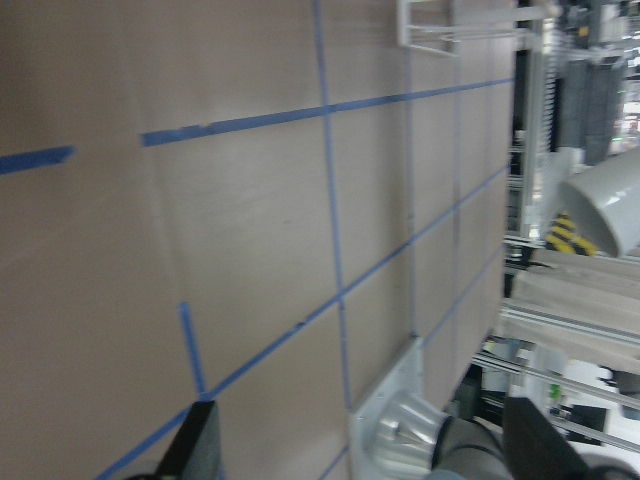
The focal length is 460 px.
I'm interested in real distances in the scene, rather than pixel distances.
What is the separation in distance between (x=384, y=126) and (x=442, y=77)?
234 mm

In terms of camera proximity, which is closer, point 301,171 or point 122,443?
point 122,443

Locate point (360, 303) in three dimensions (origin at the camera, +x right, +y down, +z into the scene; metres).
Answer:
(0.060, 0.099, 0.742)

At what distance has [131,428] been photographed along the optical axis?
15.77 inches

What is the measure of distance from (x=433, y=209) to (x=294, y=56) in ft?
1.548

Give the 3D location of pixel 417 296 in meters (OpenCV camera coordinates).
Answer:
(0.182, 0.105, 0.891)

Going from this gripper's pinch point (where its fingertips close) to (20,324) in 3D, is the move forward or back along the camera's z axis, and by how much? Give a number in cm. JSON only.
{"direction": "forward", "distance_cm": 15.3}

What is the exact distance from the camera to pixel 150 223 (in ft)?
1.289

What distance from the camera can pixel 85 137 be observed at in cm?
33.1

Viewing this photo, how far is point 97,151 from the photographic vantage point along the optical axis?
0.340 meters

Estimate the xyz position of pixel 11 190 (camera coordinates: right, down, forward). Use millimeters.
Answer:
(-199, -33, 296)

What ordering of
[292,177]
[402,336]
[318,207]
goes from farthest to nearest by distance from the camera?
1. [402,336]
2. [318,207]
3. [292,177]

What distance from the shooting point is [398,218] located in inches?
32.36

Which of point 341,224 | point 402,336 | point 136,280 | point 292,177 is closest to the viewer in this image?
point 136,280

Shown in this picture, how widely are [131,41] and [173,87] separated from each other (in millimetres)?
50

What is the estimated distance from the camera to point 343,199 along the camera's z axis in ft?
2.230

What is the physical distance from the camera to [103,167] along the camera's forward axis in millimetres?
346

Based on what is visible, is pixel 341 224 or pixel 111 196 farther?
pixel 341 224

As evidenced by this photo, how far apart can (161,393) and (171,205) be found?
0.173 meters

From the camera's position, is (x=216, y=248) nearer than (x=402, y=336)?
Yes

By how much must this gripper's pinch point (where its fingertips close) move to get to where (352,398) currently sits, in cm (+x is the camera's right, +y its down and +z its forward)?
(3.5, 19.4, 58.4)

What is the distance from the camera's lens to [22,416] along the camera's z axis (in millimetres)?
323

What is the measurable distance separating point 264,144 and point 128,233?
0.196 meters

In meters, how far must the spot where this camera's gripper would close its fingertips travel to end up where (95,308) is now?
0.273

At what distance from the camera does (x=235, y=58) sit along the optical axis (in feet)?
1.504

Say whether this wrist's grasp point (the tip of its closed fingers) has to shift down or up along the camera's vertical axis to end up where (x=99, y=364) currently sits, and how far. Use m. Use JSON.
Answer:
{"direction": "down", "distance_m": 0.040}

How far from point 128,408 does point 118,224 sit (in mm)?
159
